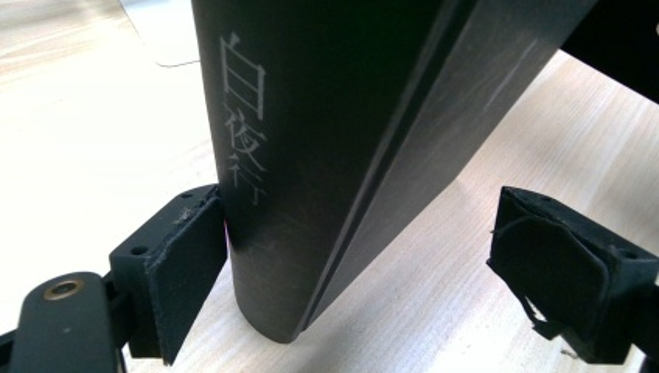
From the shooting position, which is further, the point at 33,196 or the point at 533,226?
the point at 33,196

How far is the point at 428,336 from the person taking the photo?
0.159 metres

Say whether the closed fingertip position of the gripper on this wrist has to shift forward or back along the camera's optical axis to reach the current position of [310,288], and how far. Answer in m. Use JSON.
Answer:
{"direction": "back", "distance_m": 0.028}

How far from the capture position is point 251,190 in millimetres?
67

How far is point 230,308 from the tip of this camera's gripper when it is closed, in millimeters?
81

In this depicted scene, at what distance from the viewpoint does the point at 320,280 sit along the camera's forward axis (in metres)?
0.083

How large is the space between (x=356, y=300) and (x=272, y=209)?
0.367ft

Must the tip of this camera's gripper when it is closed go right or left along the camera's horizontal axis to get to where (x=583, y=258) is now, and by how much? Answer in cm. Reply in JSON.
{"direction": "right", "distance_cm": 4.3}

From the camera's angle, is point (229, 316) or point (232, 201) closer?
point (232, 201)

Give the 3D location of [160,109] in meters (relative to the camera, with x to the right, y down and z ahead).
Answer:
(-0.106, -0.048, 0.211)

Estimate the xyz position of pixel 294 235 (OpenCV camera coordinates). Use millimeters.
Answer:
(-7, 10, 70)

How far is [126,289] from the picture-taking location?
6.5 centimetres

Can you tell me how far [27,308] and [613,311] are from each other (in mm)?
105

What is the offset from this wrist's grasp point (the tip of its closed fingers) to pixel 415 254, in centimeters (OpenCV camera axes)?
(3.8, 2.9, 7.0)

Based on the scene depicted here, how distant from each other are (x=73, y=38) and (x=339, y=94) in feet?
0.915

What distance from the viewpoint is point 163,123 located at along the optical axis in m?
0.205

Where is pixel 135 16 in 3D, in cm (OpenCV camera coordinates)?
(-15.0, -13.3, 26.0)

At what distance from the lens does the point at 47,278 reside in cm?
14.5

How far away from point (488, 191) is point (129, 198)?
21.2 centimetres

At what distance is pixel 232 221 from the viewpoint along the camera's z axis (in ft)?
0.273

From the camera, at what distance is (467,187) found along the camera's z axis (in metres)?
0.219

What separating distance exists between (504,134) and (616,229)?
9.4 centimetres

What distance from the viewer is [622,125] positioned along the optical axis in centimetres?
29.0

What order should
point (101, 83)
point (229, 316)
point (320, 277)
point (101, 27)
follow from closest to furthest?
point (320, 277) < point (229, 316) < point (101, 83) < point (101, 27)

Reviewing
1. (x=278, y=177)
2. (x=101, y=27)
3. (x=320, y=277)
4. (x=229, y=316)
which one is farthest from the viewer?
(x=101, y=27)

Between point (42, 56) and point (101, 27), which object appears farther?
point (101, 27)

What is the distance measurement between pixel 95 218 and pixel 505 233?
0.178 meters
